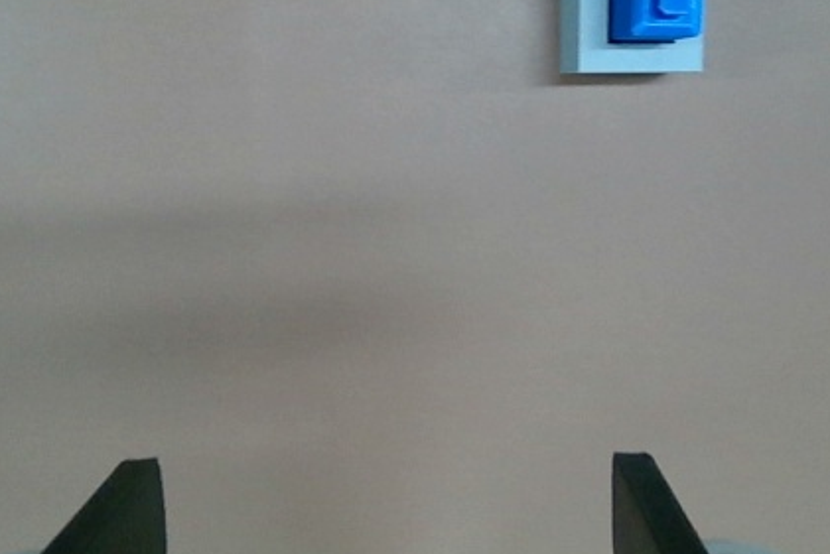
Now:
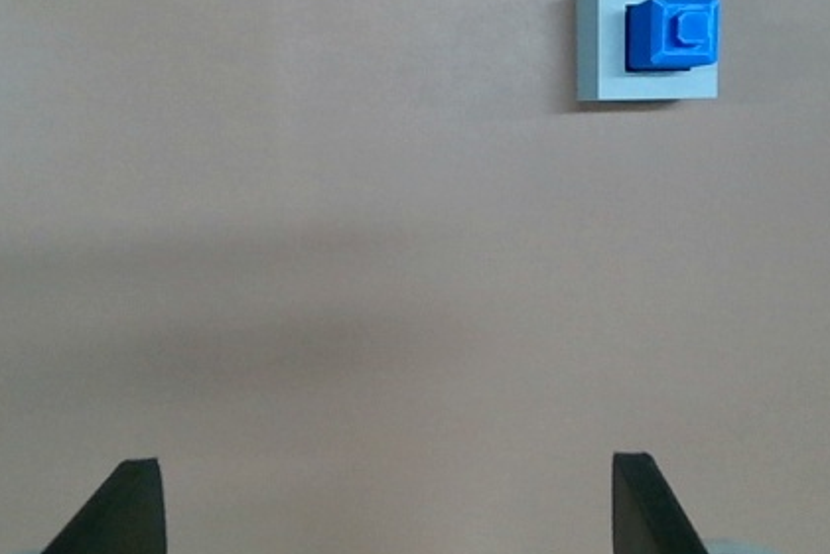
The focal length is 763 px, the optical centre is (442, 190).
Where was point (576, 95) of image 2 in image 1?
[559, 67]
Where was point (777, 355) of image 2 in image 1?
[761, 335]
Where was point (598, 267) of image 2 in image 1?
[580, 244]
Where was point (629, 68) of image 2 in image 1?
[612, 39]
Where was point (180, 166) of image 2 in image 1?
[152, 138]
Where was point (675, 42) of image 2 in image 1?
[657, 13]
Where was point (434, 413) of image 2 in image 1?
[412, 391]
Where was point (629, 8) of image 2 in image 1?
out of view
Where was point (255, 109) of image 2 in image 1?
[228, 80]
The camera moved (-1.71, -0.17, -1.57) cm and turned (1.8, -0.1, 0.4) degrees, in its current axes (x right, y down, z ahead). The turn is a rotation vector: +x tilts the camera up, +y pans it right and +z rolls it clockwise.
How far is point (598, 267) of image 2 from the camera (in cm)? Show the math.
In image 1: (580, 244)
Lens distortion: small
Corrected for the turn = (580, 244) rotated by (-1.8, 0.1, -0.4) degrees = (582, 267)
Disparity in x = 582 - 598 = -16 px
Pixels from centre = 582 - 442 = 140 px
Depth = (focal length · move right - pixels from centre · move ahead) / disparity = (763 · (-1.71) - 140 · (-1.57)) / (-16) = (-1304.73 - (-219.8)) / (-16) = -1084.93 / (-16) = 67.8 cm
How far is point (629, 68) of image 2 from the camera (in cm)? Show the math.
In image 1: (612, 39)
Lens distortion: small
Corrected for the turn = (612, 39) rotated by (-1.8, 0.1, -0.4) degrees = (611, 63)
Disparity in x = 611 - 629 = -18 px
Pixels from centre = 611 - 442 = 169 px
Depth = (focal length · move right - pixels from centre · move ahead) / disparity = (763 · (-1.71) - 169 · (-1.57)) / (-18) = (-1304.73 - (-265.33)) / (-18) = -1039.4 / (-18) = 57.7 cm
